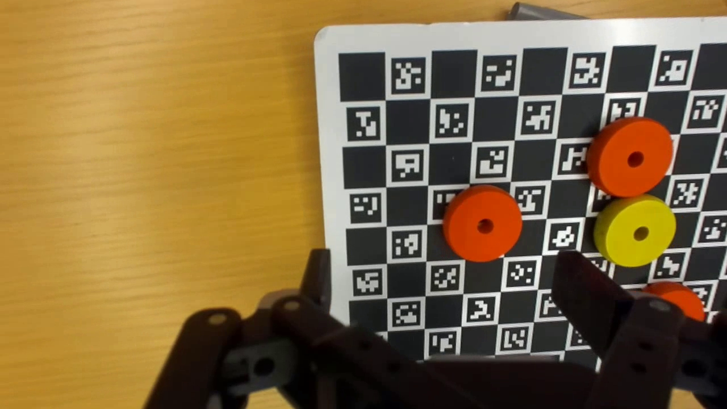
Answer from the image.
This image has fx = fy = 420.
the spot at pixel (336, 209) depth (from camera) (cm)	19.9
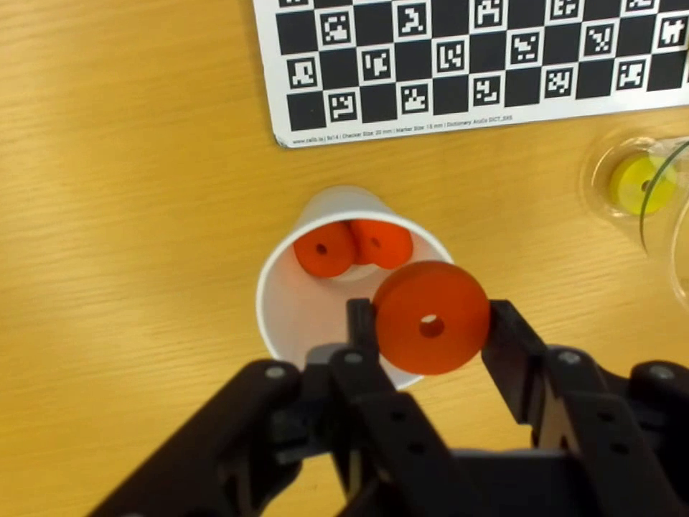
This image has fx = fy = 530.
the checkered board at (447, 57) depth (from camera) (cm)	28.5
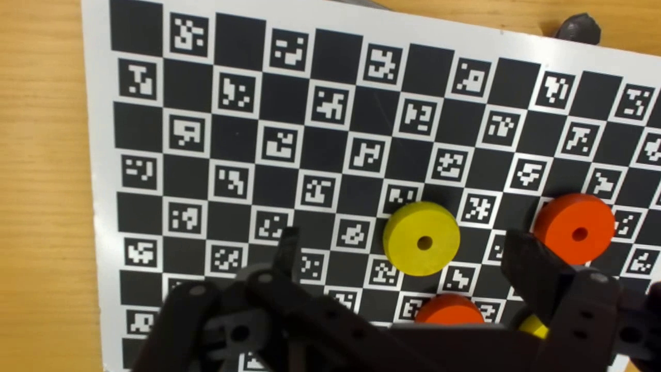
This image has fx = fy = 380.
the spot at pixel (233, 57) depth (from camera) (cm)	15.6
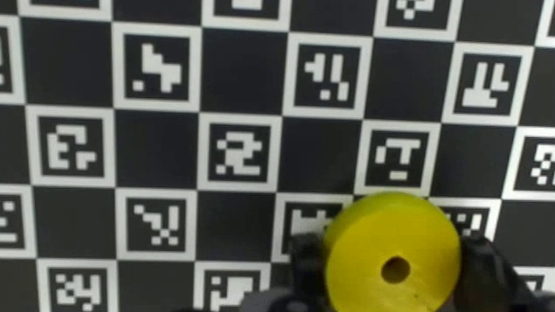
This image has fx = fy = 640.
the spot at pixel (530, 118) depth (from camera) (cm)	16.3
